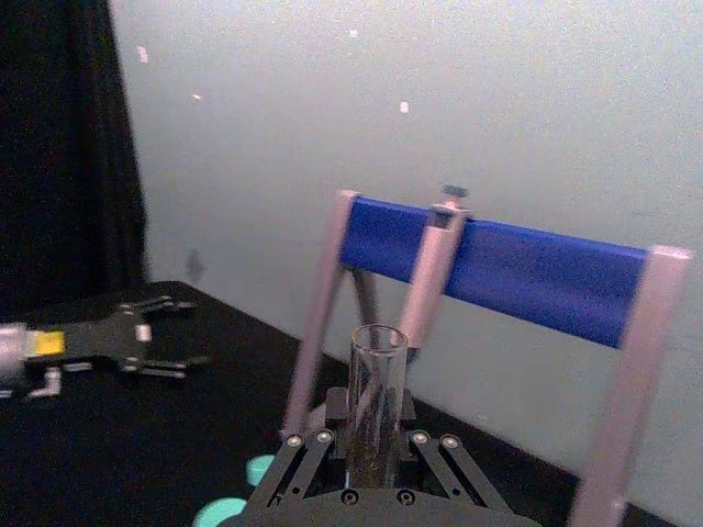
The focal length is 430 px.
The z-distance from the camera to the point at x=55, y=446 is 45.2 centimetres.
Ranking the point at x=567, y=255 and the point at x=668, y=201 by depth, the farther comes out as the point at x=668, y=201.
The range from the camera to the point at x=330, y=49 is 55.4 centimetres.
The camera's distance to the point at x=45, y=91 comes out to 85.0 centimetres.
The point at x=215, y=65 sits 71.3 centimetres from the camera.
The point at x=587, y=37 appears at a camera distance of 37.1 centimetres.
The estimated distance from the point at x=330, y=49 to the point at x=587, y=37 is 30.5 centimetres.
